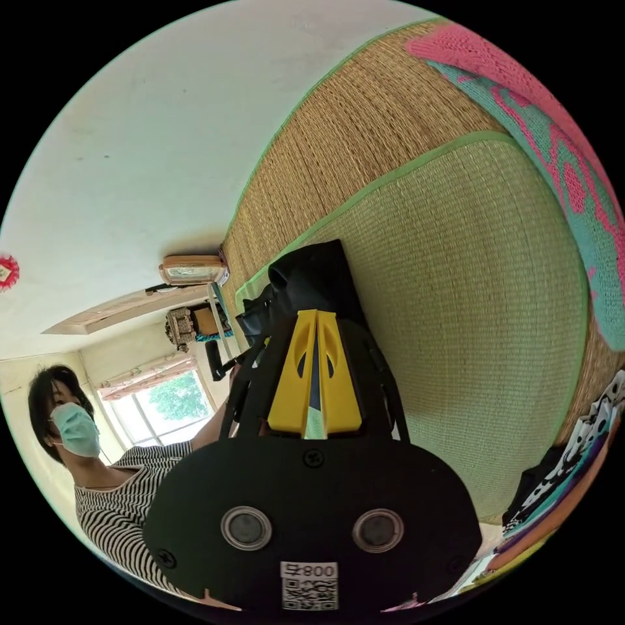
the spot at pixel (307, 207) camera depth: 32 centimetres
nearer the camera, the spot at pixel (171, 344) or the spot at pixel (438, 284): the spot at pixel (438, 284)
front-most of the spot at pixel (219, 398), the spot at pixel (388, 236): the spot at pixel (388, 236)
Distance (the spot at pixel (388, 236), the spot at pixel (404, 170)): 9 centimetres
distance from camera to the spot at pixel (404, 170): 17 centimetres
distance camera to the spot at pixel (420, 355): 24 centimetres
